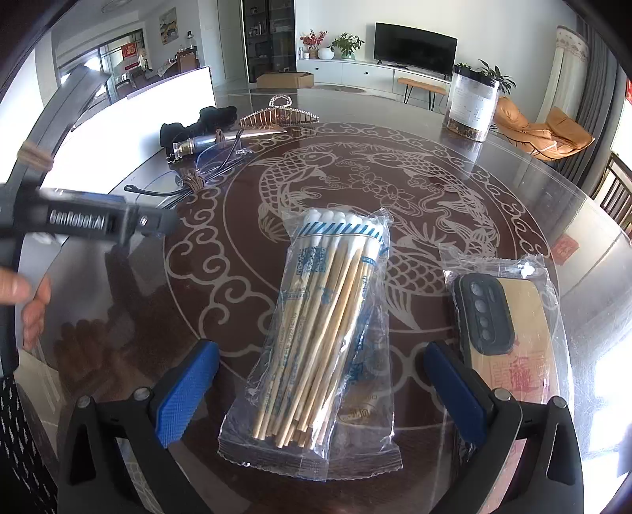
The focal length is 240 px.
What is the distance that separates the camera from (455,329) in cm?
12.2

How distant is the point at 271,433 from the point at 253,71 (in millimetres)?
3977

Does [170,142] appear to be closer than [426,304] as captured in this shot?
No

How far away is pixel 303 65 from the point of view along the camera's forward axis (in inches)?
87.46

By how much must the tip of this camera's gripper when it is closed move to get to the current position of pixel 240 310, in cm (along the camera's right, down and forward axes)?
(-4.6, -1.4, 0.2)

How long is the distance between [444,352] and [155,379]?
0.495 ft

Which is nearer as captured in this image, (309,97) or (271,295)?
(271,295)

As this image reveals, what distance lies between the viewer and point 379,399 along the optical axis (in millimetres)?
103

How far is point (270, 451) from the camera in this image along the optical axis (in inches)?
3.12

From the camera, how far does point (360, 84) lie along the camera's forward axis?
7.042 ft

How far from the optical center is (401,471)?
0.079 m

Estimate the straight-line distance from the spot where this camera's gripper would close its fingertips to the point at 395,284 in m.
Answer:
0.054

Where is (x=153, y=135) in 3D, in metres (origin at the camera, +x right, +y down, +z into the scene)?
(-0.245, -0.200, 0.255)

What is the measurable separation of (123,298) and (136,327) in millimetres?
32

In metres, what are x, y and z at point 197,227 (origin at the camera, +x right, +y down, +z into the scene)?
(-0.096, -0.033, 0.172)

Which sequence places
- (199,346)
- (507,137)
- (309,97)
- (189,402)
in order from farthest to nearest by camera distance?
(507,137)
(309,97)
(199,346)
(189,402)

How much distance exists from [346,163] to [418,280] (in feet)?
0.467

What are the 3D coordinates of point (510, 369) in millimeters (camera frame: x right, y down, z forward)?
(104, 54, 93)

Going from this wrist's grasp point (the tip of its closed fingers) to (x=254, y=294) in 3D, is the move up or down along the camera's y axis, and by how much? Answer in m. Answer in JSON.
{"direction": "up", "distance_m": 0.022}

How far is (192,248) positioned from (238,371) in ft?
0.321

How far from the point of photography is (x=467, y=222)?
0.579ft

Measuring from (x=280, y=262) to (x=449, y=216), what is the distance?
14.2cm

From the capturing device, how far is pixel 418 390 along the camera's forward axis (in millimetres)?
104

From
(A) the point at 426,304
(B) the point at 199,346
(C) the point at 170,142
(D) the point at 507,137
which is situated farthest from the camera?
(D) the point at 507,137

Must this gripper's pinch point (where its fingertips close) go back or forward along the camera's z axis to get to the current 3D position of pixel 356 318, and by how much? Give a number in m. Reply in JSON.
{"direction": "back", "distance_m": 0.024}

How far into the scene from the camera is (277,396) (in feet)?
0.289

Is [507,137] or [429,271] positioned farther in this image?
[507,137]
